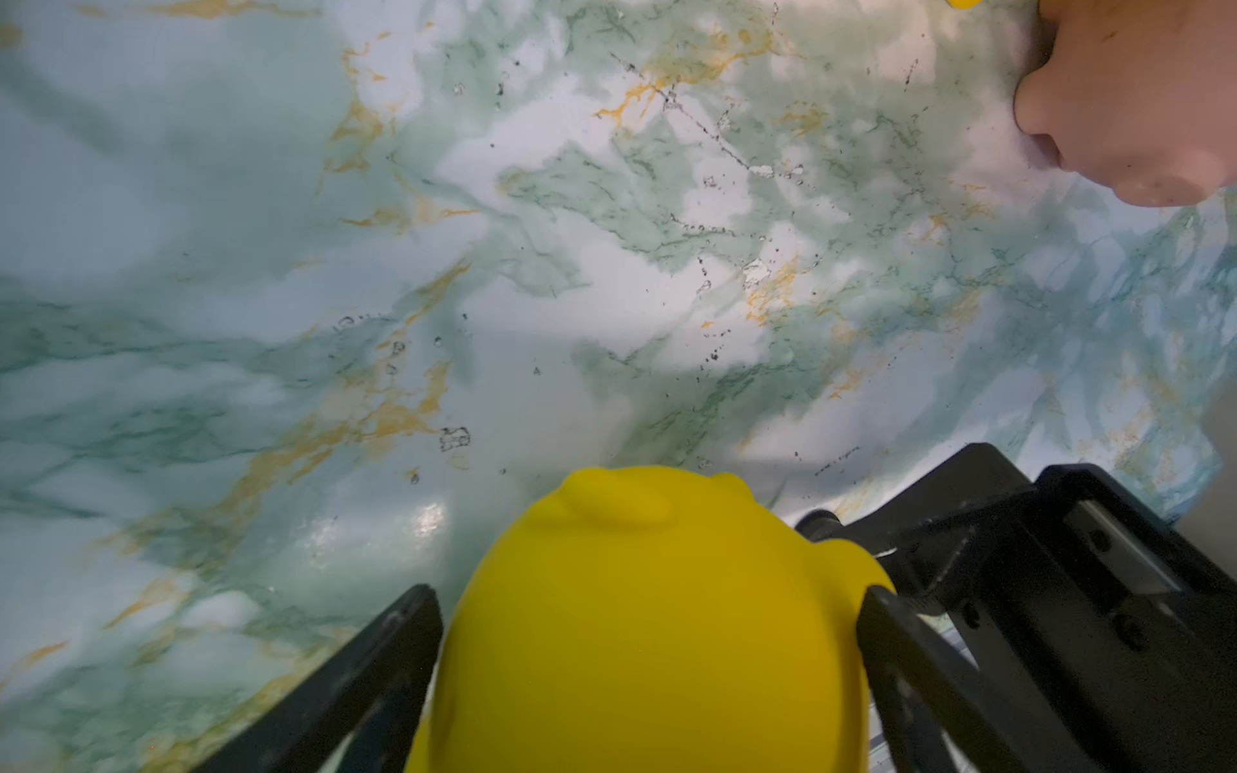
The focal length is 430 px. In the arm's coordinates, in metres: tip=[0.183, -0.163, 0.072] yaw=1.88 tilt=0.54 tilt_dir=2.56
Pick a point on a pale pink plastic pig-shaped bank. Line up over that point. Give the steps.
Pale pink plastic pig-shaped bank: pixel (1131, 95)
Spot straight below the gripper: (562, 494)
Error right in the image: about 0.225 m
Error up in the image: about 0.139 m
Image right, in the arm's axes = (cos(yaw), sin(yaw)) = (cos(1.88), sin(1.88)) = (-0.304, 0.953)
Image up, in the arm's axes = (-sin(yaw), cos(yaw)) = (-0.953, -0.304)
Move = error right * image right + error up * image up = 0.225 * (-0.304, 0.953) + 0.139 * (-0.953, -0.304) = (-0.201, 0.172) m
Goal = tip + move = (0.183, -0.163) + (-0.201, 0.172) = (-0.018, 0.009) m
Length of the move = sqrt((-0.201)^2 + 0.172^2) = 0.265 m
Lined up to begin with (within 0.02 m)? 0.265 >= 0.02, so no
